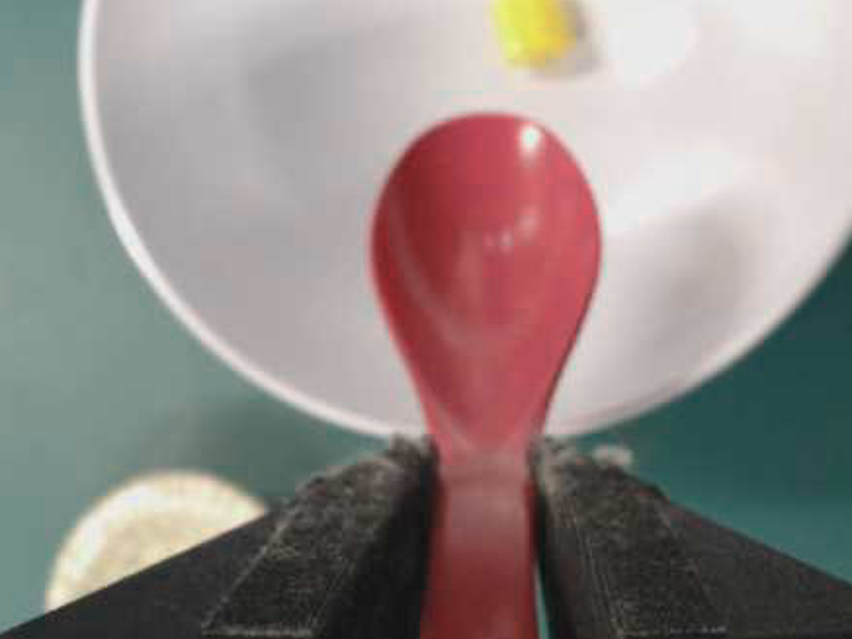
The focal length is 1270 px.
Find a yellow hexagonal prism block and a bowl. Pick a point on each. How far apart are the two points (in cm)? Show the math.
Yellow hexagonal prism block: at (530, 22), depth ≈ 27.0 cm
Bowl: at (241, 51), depth ≈ 26.5 cm
Difference in the image plane ≈ 6.1 cm
Depth difference = 27.0 − 26.5 = 0.5 cm
Total distance = √(difference in the image plane² + depth difference²) = √(6.1² + 0.5²) = 6.1 cm
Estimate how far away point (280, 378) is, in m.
0.229
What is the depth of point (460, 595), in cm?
15.3
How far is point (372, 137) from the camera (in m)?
0.280
